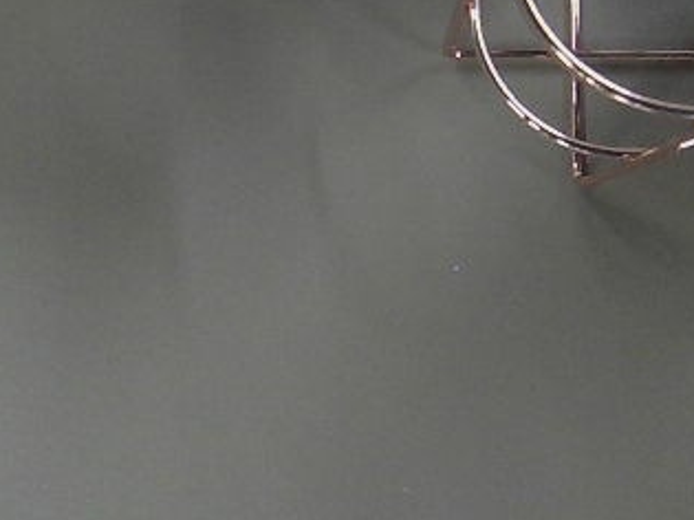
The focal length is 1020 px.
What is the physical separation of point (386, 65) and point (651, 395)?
0.459ft

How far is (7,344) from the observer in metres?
0.344

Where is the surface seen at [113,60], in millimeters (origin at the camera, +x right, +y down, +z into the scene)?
(-81, -69, 349)

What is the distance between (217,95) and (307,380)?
0.334ft

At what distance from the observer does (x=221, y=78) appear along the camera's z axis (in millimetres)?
350

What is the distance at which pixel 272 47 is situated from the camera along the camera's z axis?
0.351m

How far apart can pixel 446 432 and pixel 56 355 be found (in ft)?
0.437

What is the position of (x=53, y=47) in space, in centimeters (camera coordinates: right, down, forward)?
(-10.2, -7.4, 34.9)

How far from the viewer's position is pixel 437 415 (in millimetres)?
345

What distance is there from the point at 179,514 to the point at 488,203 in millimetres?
146

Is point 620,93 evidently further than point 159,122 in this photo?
No

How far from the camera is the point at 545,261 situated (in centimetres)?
34.8

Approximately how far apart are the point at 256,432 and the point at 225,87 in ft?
0.387

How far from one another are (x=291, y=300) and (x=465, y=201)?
0.067 m

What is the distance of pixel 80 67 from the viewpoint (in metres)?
0.349

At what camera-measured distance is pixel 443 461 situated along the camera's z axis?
344 millimetres

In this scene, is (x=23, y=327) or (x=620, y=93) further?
(x=23, y=327)

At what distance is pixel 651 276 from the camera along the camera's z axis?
349 millimetres

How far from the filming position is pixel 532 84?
350mm

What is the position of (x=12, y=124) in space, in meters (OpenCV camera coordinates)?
(-0.117, -0.047, 0.348)
